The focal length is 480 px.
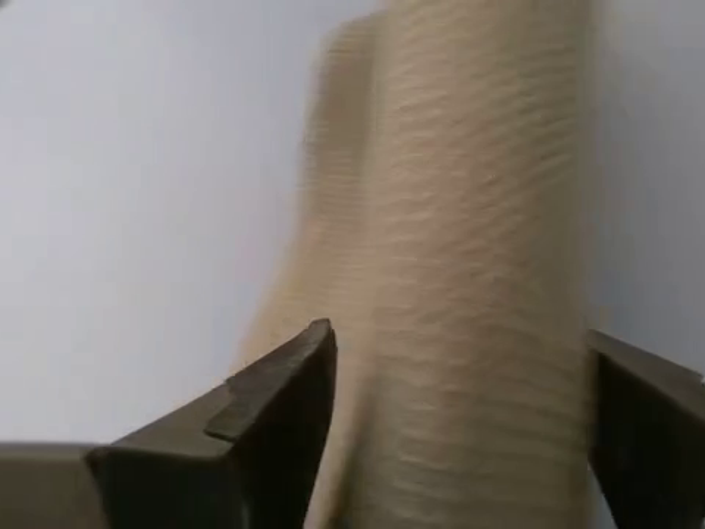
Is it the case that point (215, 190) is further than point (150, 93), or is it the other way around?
point (150, 93)

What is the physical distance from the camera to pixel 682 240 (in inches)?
5.01

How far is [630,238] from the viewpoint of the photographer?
13.4 cm

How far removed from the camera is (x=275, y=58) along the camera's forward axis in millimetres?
268

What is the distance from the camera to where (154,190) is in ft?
0.847

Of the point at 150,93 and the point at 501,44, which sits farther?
the point at 150,93

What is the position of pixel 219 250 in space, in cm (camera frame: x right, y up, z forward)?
(-5.7, 0.6, 21.4)

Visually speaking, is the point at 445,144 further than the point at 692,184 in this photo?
No

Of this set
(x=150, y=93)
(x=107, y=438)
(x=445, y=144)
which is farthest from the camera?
(x=150, y=93)

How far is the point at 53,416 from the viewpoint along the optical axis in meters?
0.211

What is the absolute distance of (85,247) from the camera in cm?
26.1

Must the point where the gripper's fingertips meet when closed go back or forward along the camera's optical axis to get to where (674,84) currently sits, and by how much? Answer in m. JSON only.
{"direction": "forward", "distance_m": 0.043}

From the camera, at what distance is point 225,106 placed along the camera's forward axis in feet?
0.877

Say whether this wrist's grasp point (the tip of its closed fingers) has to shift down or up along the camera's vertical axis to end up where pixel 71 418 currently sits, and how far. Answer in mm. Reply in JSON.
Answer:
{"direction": "down", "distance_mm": 43}

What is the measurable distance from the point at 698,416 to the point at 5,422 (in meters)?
0.262

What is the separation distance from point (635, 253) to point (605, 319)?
2.3cm

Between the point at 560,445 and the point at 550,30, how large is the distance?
8.8 cm

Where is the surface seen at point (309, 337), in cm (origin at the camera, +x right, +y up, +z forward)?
(-0.8, -1.5, 9.6)

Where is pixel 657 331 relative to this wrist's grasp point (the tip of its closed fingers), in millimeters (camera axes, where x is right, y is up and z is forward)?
(60, 2, 12)

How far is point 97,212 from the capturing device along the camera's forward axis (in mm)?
272

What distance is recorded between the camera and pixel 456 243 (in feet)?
0.296

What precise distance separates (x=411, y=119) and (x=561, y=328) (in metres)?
0.053

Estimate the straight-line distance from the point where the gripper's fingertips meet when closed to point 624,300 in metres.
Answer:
0.060

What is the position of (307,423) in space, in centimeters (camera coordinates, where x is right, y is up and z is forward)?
(-0.8, -2.8, 8.5)

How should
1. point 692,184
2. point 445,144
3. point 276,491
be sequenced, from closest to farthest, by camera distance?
point 276,491, point 445,144, point 692,184

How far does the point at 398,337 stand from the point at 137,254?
7.35 inches

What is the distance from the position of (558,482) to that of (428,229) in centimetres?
5.2
